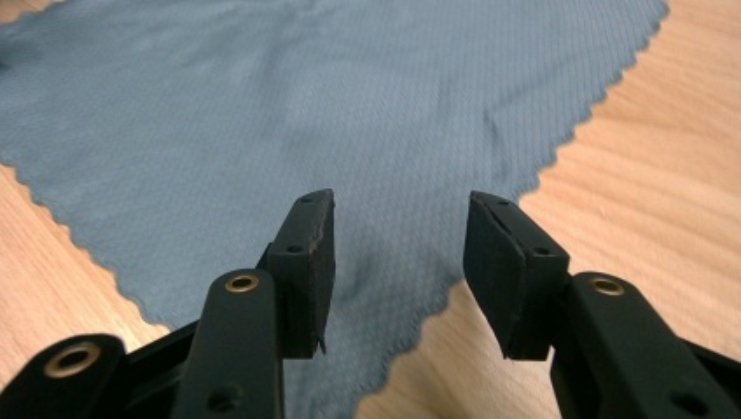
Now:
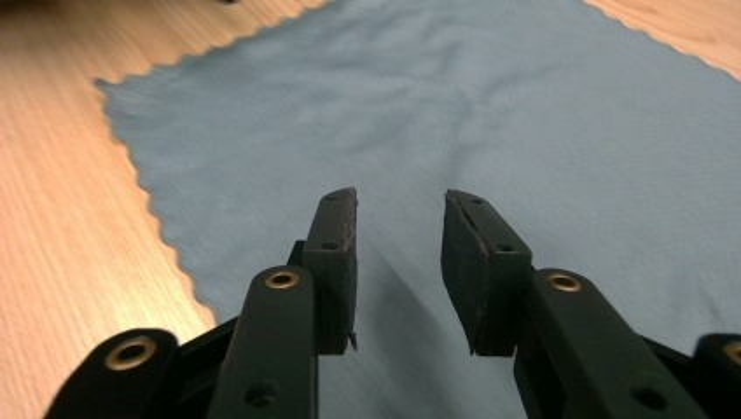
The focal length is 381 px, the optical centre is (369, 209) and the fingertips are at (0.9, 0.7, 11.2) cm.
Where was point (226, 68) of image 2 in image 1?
[66, 19]
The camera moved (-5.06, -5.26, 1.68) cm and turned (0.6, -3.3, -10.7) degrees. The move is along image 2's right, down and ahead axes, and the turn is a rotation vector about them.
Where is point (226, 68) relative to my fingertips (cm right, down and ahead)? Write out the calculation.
Match in image 1: (66, 19)
Lens distortion: small
Without the rotation = (66, 19) rotated by (-0.6, 3.3, 10.7) degrees = (139, -17)
Disparity in x = 139 - 226 = -87 px
Pixels from centre = 139 - 369 = -230 px
Depth = (focal length * move right - pixels from centre * move ahead) / disparity = (381 * (-5.06) - (-230) * 1.68) / (-87) = (-1927.86 - (-386.4)) / (-87) = -1541.46 / (-87) = 17.7 cm
Right of the camera = (x - centre x) * depth / focal length = (226 - 369) * 17.7 / 381 = -6.6 cm
Down from the camera = (y - centre y) * depth / focal length = (68 - 209) * 17.7 / 381 = -6.6 cm
Offset = (right, down, depth) - fingertips = (-6.6, -6.6, 17.7) - (0.9, 0.7, 11.2) = (-7.5, -7.3, 6.5) cm
Is that point where the fingertips would close? no
